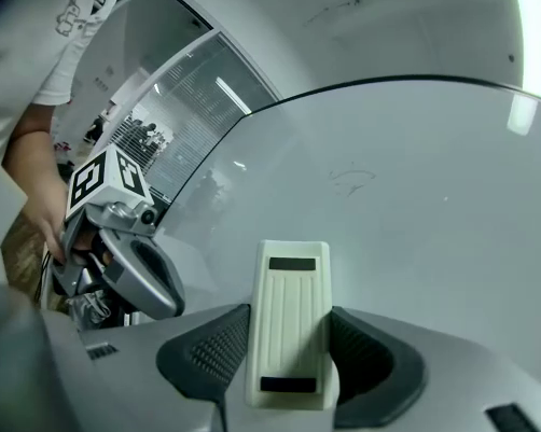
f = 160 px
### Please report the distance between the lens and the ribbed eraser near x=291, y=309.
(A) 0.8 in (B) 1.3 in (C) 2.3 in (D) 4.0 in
(D) 4.0 in

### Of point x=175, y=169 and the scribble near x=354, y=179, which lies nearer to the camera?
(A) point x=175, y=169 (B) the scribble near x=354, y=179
(B) the scribble near x=354, y=179

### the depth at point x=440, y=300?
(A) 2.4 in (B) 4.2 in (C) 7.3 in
(A) 2.4 in

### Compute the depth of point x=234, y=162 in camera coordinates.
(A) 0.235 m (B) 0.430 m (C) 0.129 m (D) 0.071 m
(B) 0.430 m

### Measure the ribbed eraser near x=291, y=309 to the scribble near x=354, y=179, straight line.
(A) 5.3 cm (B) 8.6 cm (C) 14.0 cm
(C) 14.0 cm

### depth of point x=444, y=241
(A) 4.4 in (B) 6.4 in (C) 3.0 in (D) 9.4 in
(C) 3.0 in

